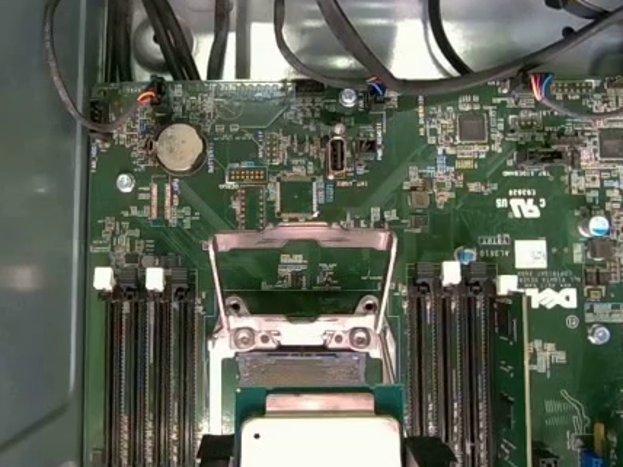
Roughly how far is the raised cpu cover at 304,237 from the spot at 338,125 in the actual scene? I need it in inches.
1.9

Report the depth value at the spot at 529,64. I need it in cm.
23.7

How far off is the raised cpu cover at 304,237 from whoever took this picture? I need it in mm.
239

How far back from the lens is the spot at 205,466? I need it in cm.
13.2

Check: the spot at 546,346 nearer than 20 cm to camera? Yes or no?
No.

